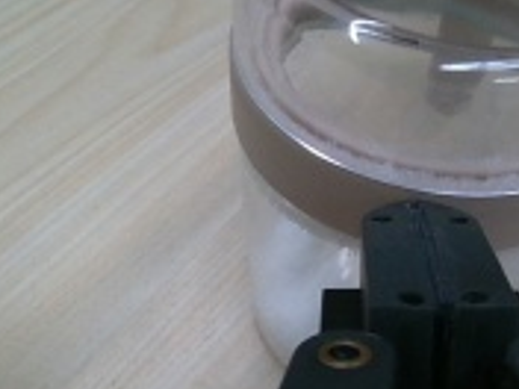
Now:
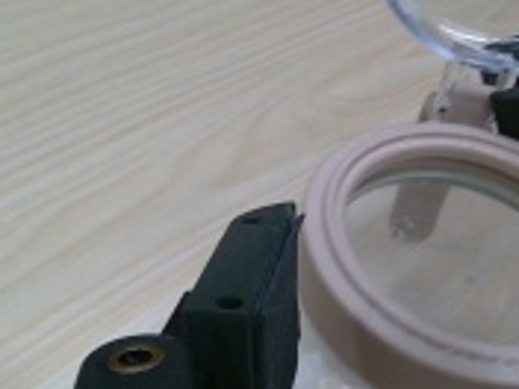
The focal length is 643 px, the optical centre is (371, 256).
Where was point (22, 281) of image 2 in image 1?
out of view
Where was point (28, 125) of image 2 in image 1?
out of view
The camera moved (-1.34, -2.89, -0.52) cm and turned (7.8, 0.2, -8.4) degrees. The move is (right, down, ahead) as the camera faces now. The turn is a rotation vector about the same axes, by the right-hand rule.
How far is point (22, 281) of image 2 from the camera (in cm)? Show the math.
Match in image 1: out of view, so can't triangulate
Estimated depth ≈ 22.1 cm
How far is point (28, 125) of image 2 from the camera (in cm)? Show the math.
Match in image 1: out of view, so can't triangulate
Estimated depth ≈ 27.3 cm
